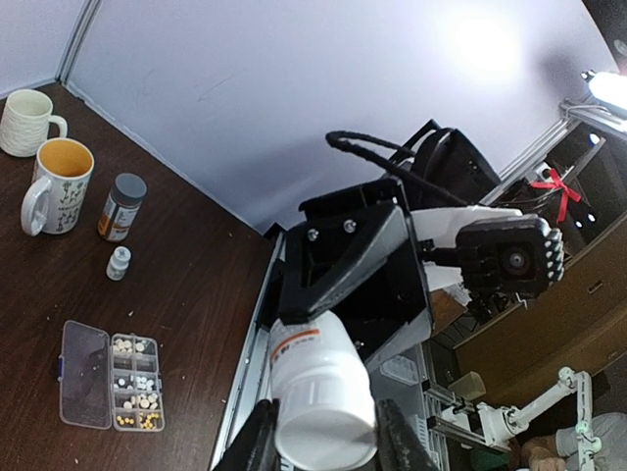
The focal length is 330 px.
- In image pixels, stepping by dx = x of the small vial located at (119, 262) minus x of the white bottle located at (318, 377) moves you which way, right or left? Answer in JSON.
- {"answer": "left"}
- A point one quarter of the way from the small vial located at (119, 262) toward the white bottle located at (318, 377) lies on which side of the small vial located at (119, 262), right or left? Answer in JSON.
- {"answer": "right"}
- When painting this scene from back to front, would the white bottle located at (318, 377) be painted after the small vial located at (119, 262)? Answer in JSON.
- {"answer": "yes"}
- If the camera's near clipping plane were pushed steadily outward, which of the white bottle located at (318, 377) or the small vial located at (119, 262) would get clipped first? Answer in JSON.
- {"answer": "the white bottle"}
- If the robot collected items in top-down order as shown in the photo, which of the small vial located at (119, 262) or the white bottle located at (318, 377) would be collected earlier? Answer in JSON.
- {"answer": "the small vial"}
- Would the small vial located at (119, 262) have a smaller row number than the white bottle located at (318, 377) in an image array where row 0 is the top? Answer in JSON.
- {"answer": "yes"}
